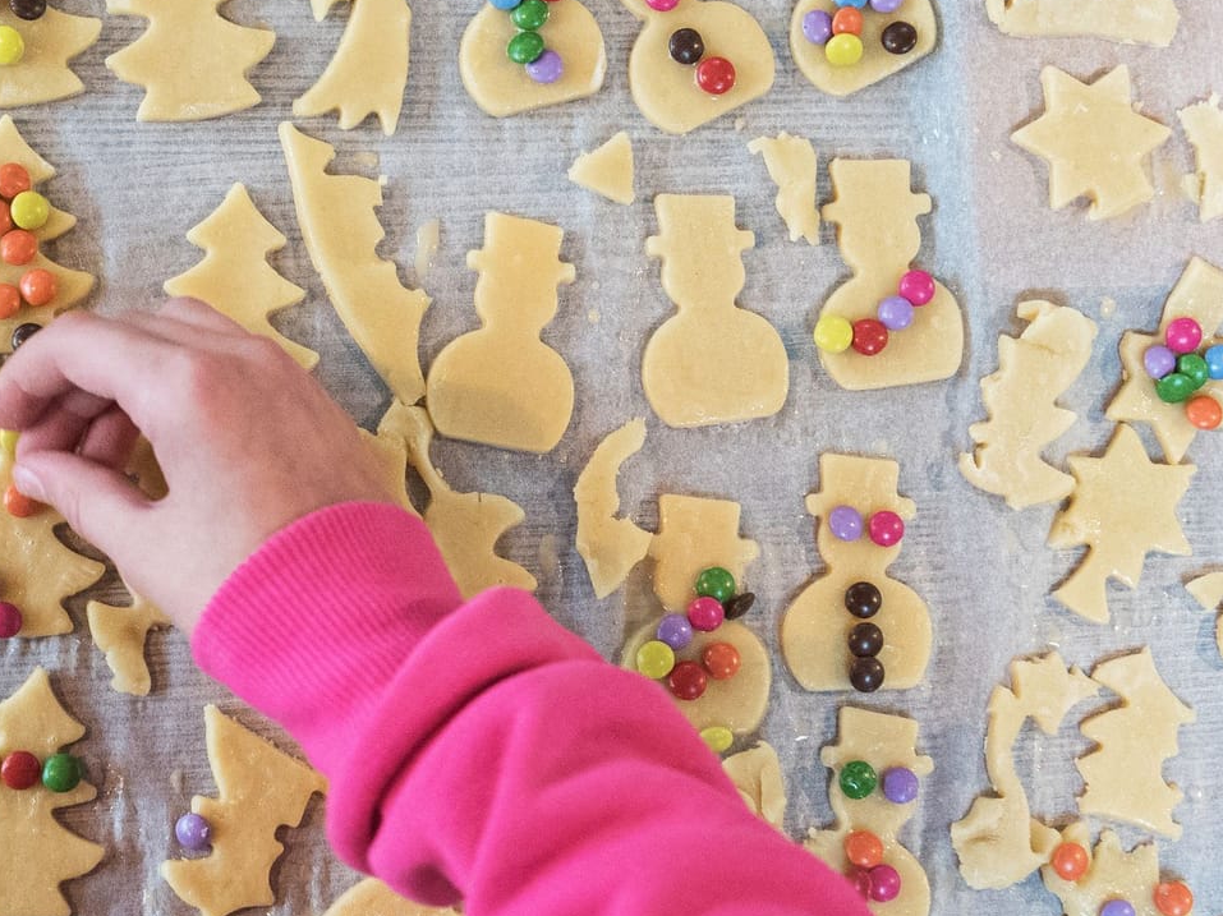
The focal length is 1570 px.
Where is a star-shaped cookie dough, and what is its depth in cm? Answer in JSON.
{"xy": [1094, 142], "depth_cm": 49.8}
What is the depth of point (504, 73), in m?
0.48
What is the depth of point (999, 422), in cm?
49.3
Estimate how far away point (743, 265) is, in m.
0.49
